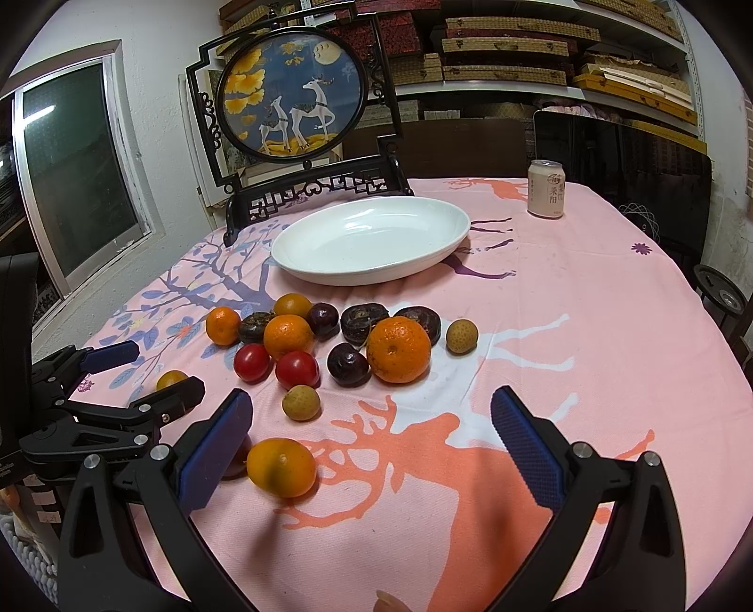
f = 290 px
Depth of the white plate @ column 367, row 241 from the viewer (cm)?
39.5 cm

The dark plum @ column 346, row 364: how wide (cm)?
3.2 cm

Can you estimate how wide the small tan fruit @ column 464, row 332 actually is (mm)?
25 mm

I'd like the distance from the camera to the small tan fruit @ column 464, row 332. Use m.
0.206 m

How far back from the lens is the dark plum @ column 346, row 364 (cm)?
19.8 cm

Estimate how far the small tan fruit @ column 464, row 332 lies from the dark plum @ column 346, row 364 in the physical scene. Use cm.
8.8 cm

